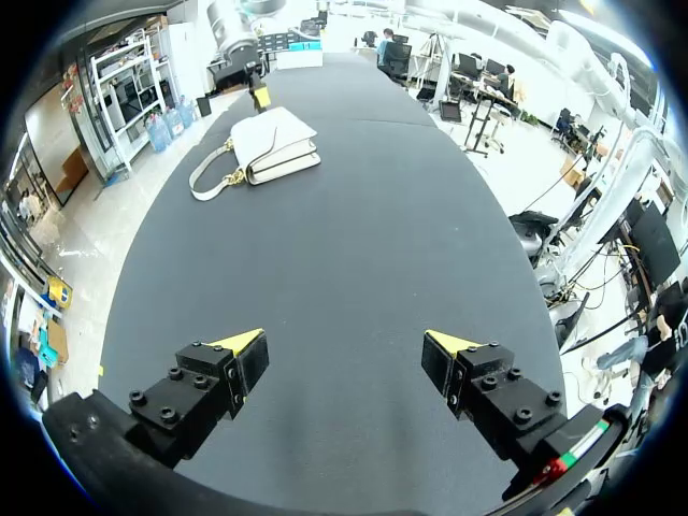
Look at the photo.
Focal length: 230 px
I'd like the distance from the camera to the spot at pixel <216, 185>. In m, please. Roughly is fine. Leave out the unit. 0.37
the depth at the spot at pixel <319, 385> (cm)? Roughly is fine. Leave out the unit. 20
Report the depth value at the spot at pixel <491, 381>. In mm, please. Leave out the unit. 58
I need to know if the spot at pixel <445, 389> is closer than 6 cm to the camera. No
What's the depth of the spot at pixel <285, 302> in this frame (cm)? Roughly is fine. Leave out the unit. 25
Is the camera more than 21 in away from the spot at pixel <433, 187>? No
